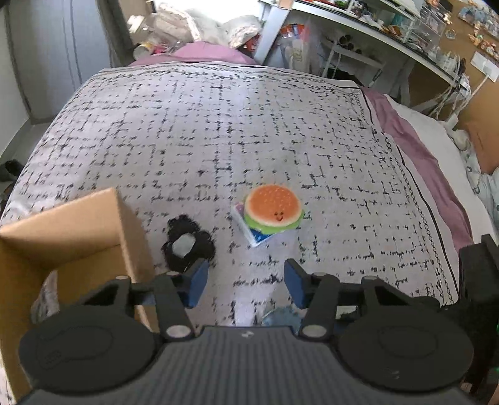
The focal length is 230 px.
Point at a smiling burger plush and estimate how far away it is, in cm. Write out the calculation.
Location: (273, 208)
Opposite edges: (244, 215), (300, 201)
Size in the image = √((300 − 244)² + (215 − 201)²) = 58 px
Physical size ≈ 6.0 cm
Depth = focal length × physical size ÷ size in the image = 230 × 6.0 ÷ 58 = 23.8 cm
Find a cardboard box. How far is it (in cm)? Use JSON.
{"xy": [92, 238], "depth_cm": 19.9}
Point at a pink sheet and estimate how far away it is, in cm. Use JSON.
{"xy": [402, 132], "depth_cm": 48.1}
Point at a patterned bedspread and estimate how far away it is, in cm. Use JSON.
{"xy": [184, 138], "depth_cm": 35.1}
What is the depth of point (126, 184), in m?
0.287
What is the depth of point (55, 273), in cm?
15.8
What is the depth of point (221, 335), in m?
0.058
